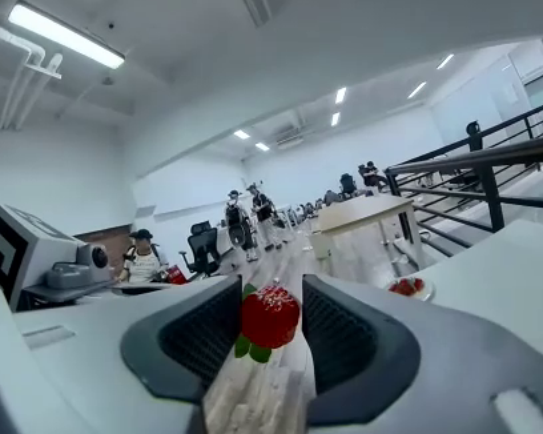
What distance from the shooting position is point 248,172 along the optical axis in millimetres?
6038

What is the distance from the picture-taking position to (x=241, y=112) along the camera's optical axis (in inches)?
92.48

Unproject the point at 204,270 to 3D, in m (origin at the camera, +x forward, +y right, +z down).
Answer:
(3.218, -1.087, 0.899)

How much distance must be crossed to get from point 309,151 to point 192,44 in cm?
405.0

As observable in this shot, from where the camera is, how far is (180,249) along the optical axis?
389.5cm

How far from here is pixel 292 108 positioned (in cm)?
232.2

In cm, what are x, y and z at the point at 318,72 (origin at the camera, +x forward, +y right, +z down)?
(202.0, 59.1, -175.9)

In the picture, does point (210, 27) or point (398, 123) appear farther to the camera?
point (398, 123)

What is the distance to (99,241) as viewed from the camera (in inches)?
95.75

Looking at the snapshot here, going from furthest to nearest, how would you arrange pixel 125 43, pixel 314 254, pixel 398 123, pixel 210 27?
1. pixel 398 123
2. pixel 314 254
3. pixel 210 27
4. pixel 125 43

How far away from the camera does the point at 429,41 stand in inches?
61.66

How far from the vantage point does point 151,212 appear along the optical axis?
10.672 ft

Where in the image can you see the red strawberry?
(270,317)

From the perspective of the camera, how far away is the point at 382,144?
4962 mm

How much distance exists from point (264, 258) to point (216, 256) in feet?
3.829

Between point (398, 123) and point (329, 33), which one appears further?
point (398, 123)

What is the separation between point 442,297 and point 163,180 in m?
4.408

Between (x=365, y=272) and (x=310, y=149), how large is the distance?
405.5 centimetres
